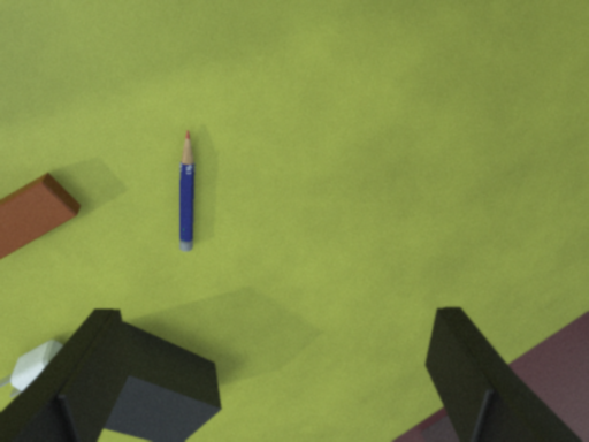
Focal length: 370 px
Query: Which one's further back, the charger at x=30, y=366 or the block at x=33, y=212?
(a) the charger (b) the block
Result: (a)
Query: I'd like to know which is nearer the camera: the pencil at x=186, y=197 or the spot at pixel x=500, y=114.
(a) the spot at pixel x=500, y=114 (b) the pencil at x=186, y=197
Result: (b)
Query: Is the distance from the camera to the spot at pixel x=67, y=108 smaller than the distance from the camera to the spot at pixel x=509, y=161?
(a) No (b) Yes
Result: (b)
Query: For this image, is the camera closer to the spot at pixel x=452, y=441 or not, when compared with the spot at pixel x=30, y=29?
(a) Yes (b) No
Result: (b)
